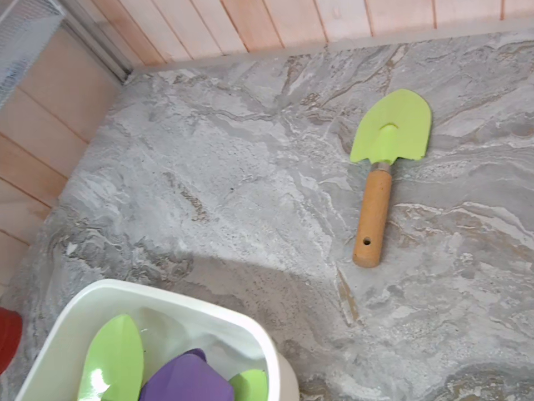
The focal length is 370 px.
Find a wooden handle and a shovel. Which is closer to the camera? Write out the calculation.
Wooden handle: at (377, 188), depth ≈ 32.0 cm
Shovel: at (395, 123), depth ≈ 35.4 cm
Compare the depths: 32.0 < 35.4
Answer: wooden handle
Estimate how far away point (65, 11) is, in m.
0.590
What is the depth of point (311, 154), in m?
0.400
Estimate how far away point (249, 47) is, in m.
0.556
